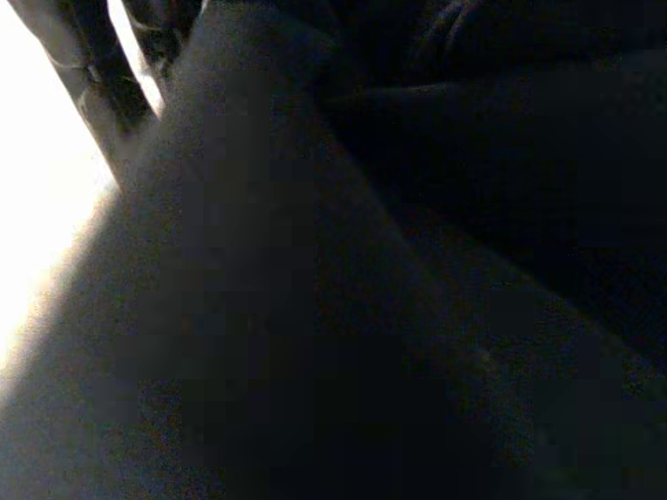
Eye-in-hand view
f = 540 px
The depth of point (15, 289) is 708 mm.
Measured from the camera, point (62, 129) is 857 mm away.
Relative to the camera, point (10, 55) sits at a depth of 819 mm.
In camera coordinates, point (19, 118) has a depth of 798 mm.
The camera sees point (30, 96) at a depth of 828 mm.
